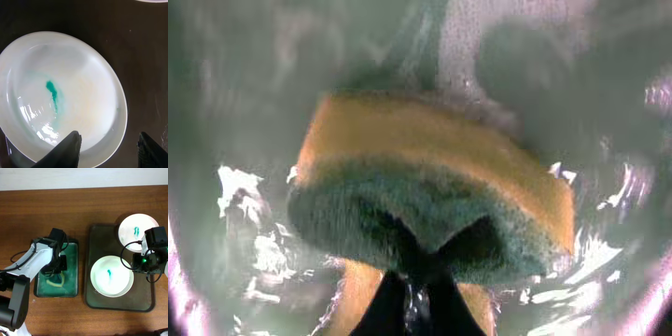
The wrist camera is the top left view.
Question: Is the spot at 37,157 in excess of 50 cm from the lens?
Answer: No

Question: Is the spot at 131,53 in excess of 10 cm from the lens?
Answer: Yes

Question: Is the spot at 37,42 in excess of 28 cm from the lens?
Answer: No

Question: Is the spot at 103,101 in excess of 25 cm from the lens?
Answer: No

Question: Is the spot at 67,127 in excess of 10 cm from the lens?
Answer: Yes

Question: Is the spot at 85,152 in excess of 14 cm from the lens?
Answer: Yes

